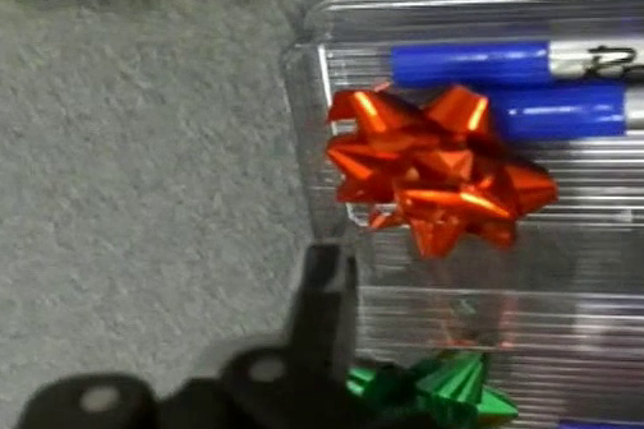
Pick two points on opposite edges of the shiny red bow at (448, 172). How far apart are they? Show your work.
True span: about 5.8 cm
Edges: (341, 175), (544, 170)
Span in pixels = sqrt((544 - 341)^2 + (175 - 170)^2) = 203 px
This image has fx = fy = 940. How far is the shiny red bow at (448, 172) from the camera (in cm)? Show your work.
Depth = focal length * true span / span in pixels = 940 * 5.8 / 203 = 26.9 cm
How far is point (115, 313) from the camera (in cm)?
36.8
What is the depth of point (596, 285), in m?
0.295
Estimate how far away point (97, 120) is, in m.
0.324
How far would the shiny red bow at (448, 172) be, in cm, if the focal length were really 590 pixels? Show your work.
Depth = focal length * true span / span in pixels = 590 * 5.8 / 203 = 16.9 cm
